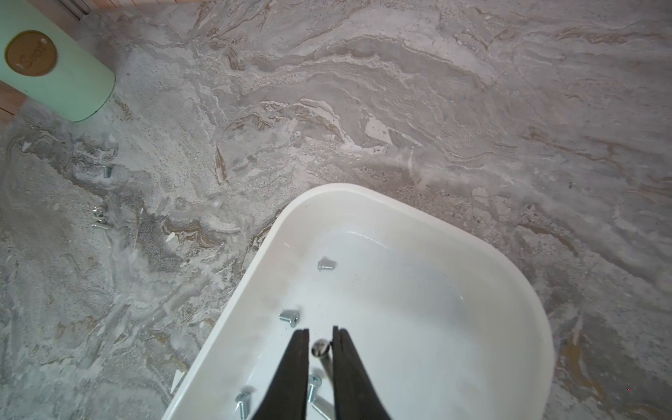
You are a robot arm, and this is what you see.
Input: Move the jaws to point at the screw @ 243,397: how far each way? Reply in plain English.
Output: 7 cm to the left and 13 cm down, roughly.
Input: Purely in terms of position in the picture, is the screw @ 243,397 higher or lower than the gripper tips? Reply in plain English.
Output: In the picture, the screw @ 243,397 appears lower than the gripper tips.
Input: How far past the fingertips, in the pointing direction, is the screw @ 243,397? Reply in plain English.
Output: The screw @ 243,397: 4 cm.
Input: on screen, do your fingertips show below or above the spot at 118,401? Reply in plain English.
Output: The fingertips appear above the spot at 118,401 in the photo.
